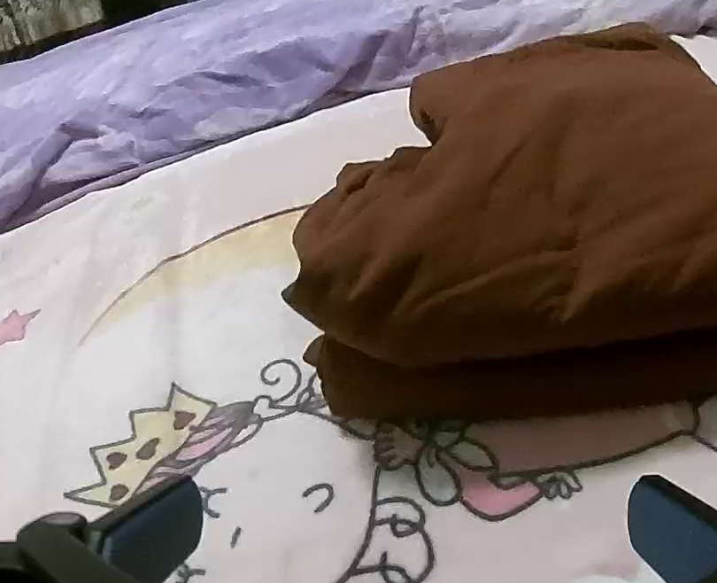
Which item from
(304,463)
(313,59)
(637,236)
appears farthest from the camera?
(313,59)

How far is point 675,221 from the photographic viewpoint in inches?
9.69

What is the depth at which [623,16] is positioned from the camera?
734 mm

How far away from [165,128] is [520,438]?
59.7cm

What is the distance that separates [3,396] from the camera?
1.358 feet

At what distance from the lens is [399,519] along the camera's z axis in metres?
0.262

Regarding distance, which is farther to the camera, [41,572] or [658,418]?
[658,418]

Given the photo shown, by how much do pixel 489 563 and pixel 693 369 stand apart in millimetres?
122

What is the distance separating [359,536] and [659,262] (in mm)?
163

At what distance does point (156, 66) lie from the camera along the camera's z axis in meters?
0.868

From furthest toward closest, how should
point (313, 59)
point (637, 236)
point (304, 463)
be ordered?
1. point (313, 59)
2. point (304, 463)
3. point (637, 236)

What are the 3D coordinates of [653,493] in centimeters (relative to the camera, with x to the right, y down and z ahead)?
(5.9, 4.1, 12.0)

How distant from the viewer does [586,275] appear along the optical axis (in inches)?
9.62

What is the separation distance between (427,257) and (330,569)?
5.09 inches

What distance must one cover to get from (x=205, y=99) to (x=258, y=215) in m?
0.277

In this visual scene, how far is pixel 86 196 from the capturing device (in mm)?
699

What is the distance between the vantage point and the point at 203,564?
26.4cm

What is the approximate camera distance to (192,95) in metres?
0.753

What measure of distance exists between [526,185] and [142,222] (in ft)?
1.396

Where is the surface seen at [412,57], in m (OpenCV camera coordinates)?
(0.059, -0.274, 0.741)

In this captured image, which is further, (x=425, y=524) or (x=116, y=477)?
(x=116, y=477)

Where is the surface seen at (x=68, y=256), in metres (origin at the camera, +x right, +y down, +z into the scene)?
(-0.271, -0.034, 0.578)
